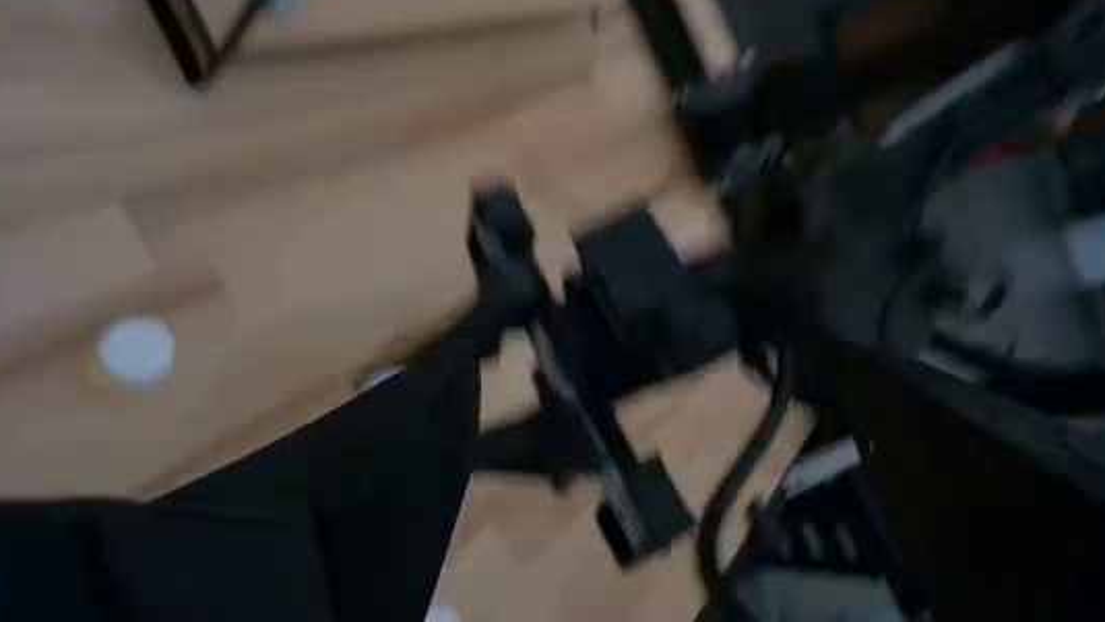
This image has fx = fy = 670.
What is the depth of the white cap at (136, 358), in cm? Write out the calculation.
Real span ≈ 2.9 cm
Edges: (136, 317), (136, 385)
Span in the image = 385 - 317 = 68 px
Distance from the camera = focal length * real span / span in the image = 670 * 2.9 / 68 = 28.6 cm
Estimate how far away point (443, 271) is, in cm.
47.7
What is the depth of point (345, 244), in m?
0.430
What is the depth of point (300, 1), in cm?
40.0
